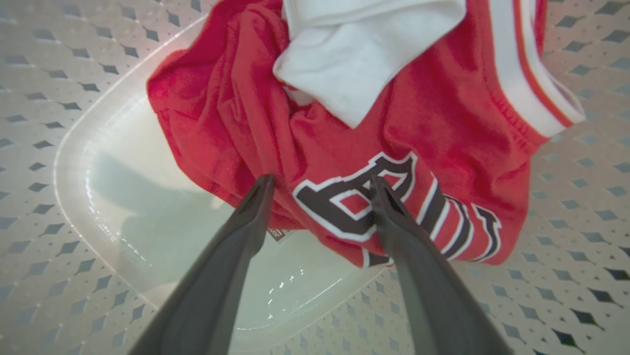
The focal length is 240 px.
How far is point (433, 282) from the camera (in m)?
0.062
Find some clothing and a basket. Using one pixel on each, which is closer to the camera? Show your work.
Clothing: pixel (231, 113), depth ≈ 11.1 cm
Basket: pixel (48, 108), depth ≈ 9.0 cm
Depths: 9.0 < 11.1
Closer to the camera: basket
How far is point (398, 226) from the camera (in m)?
0.078
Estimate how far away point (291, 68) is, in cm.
10.2
